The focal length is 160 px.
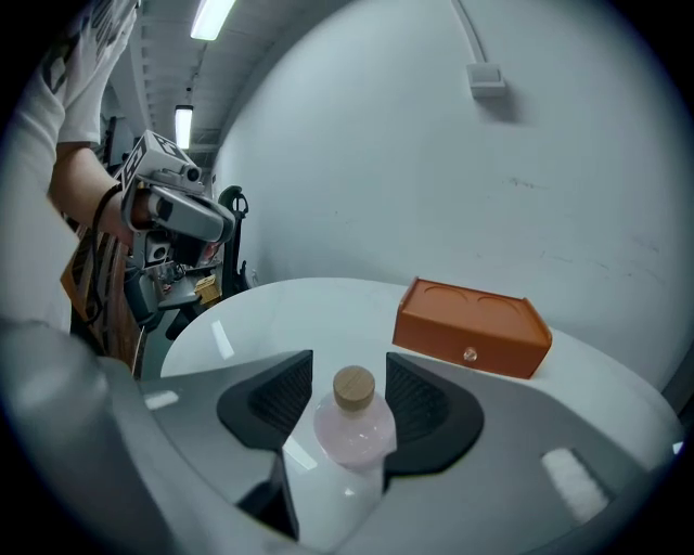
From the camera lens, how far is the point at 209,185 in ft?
8.821

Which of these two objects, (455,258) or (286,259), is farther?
(286,259)

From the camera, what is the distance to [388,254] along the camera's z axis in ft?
1.777

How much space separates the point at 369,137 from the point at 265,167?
86.4cm

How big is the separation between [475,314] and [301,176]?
862mm

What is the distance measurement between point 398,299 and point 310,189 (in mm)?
626

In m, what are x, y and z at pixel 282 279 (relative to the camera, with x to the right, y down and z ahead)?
(-0.484, 0.033, 1.142)

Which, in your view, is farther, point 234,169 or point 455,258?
point 234,169

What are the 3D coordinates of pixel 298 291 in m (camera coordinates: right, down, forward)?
(-0.152, 0.050, 0.482)

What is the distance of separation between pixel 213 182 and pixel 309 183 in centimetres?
333.3

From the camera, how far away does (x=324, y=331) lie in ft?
1.047

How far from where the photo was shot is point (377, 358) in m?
0.253

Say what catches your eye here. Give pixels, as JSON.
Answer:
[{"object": "bottle", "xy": [355, 427]}]

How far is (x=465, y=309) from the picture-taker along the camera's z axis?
24.8cm

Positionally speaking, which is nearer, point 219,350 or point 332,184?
point 219,350

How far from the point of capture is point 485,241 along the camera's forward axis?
34.2cm

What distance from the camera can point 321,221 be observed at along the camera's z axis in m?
0.716

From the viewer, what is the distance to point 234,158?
1375mm
